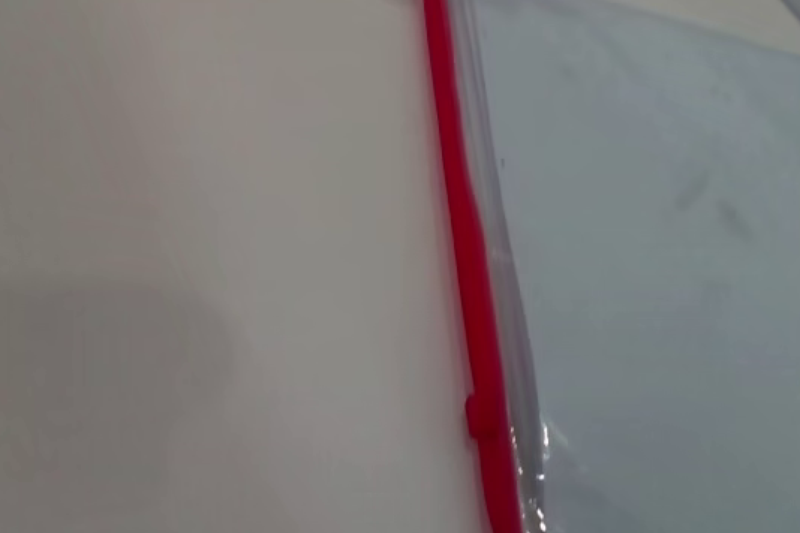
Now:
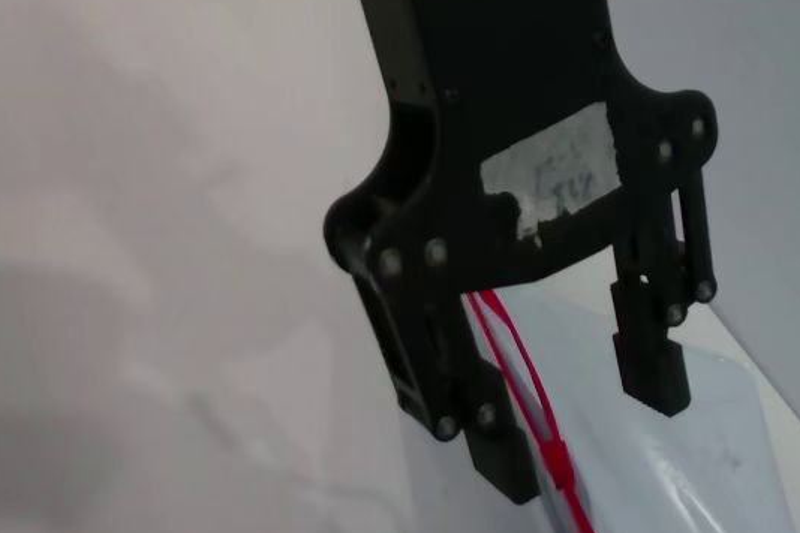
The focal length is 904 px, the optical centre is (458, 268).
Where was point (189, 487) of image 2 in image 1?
[271, 134]
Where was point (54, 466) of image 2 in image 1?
[119, 96]
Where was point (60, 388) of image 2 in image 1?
[118, 23]
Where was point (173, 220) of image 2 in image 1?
out of view
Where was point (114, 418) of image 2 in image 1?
[181, 59]
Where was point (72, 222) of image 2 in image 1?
out of view
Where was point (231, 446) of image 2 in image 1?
[313, 102]
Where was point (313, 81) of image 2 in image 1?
out of view
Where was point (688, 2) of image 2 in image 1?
out of view
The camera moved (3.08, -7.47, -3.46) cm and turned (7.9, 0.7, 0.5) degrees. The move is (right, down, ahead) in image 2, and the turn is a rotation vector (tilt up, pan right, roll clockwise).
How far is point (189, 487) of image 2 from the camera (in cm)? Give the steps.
In image 1: (271, 134)
Lens distortion: small
Corrected for the turn = (271, 134) rotated by (-7.9, -0.7, -0.5) degrees = (261, 261)
Disparity in y = 261 - 487 = -226 px
Pixels from centre = 261 - 268 = -7 px
Depth = (focal length · move down - pixels from centre · move ahead) / disparity = (904 · (-7.47) - (-7) · (-3.46)) / (-226) = (-6752.88 - 24.22) / (-226) = -6777.1 / (-226) = 30.0 cm
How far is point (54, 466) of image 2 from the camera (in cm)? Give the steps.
In image 1: (119, 96)
Lens distortion: small
Corrected for the turn = (119, 96) rotated by (-7.9, -0.7, -0.5) degrees = (111, 225)
Disparity in y = 225 - 466 = -241 px
Pixels from centre = 225 - 268 = -43 px
Depth = (focal length · move down - pixels from centre · move ahead) / disparity = (904 · (-7.47) - (-43) · (-3.46)) / (-241) = (-6752.88 - 148.78) / (-241) = -6901.66 / (-241) = 28.6 cm
